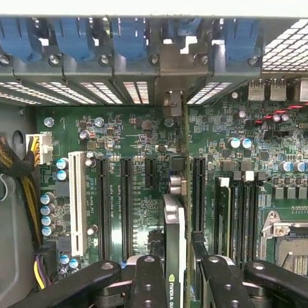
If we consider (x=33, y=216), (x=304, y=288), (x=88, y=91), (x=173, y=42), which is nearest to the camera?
(x=304, y=288)

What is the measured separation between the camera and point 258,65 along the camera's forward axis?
0.346 feet

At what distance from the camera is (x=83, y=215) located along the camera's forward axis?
0.211m

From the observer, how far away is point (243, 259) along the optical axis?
0.724 feet

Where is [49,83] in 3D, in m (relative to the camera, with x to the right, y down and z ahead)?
(-0.049, -0.033, 0.121)

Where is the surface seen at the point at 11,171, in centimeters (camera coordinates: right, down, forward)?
(-8.5, 1.0, 15.3)

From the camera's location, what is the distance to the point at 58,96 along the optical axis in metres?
0.164

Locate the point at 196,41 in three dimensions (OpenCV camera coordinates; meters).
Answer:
(0.017, -0.046, 0.103)

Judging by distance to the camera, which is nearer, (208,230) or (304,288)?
(304,288)

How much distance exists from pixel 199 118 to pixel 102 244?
0.136 meters

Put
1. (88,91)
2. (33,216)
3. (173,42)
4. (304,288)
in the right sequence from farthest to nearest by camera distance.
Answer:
(33,216), (88,91), (173,42), (304,288)

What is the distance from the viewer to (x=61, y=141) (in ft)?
0.705

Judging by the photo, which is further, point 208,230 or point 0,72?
point 208,230

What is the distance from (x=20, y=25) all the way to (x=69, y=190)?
0.146 m

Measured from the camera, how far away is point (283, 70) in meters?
0.176

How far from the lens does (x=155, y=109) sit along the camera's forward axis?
21.3 cm

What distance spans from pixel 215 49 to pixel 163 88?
3.8 centimetres

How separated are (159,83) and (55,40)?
4.8 centimetres

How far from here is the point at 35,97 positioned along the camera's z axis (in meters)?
0.164

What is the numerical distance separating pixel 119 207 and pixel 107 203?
1.0 centimetres

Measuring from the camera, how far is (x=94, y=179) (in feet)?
0.709

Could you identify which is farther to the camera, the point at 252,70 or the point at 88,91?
the point at 88,91

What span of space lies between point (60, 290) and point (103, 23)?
98 millimetres
